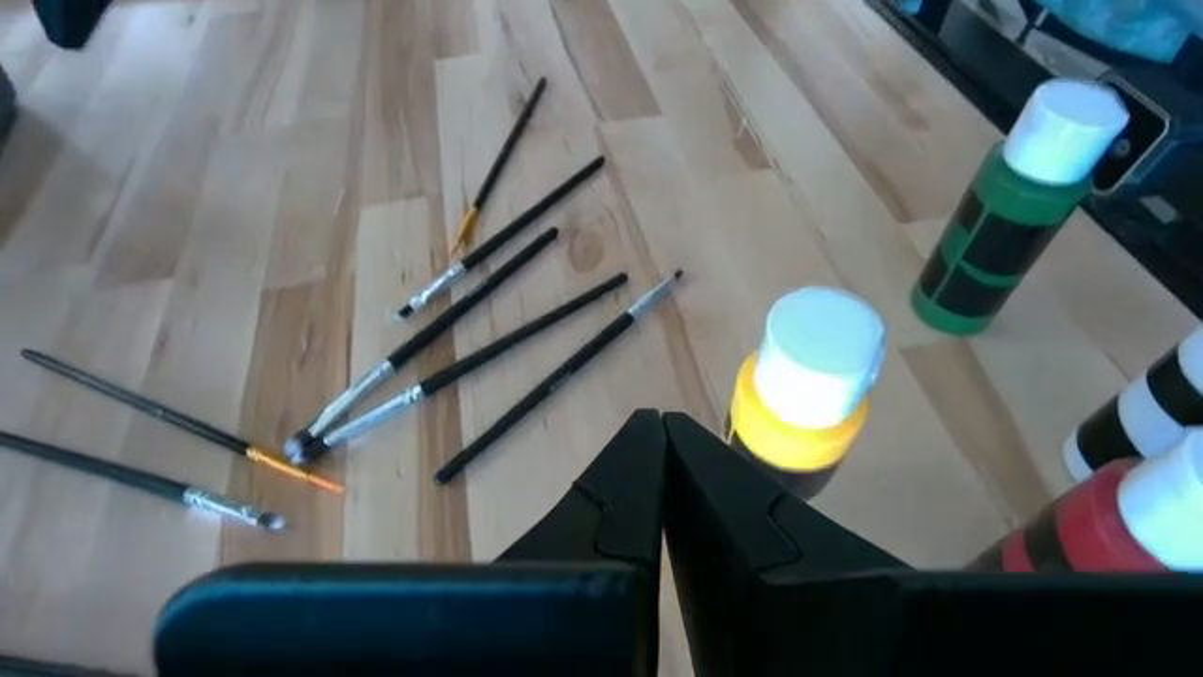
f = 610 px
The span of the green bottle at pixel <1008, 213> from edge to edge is thirty-three millimetres.
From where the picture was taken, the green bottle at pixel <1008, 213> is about two hundred nine millimetres away.
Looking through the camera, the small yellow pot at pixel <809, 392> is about one hundred thirty-six millimetres away.
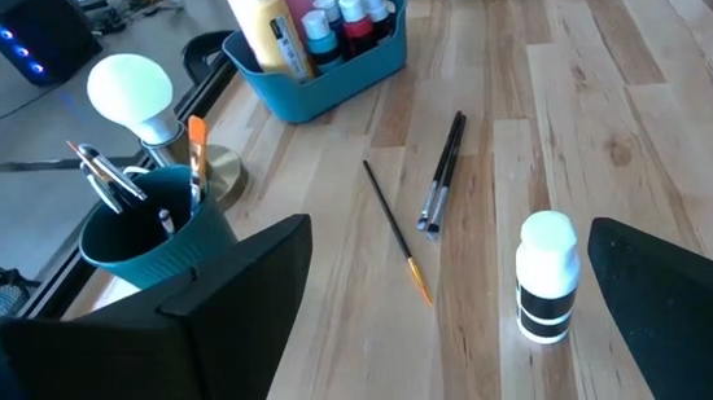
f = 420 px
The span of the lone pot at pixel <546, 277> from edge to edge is thirty-two millimetres.
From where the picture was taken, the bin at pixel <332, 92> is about four hundred eighty millimetres away.
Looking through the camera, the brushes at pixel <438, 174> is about three hundred eighty-six millimetres away.
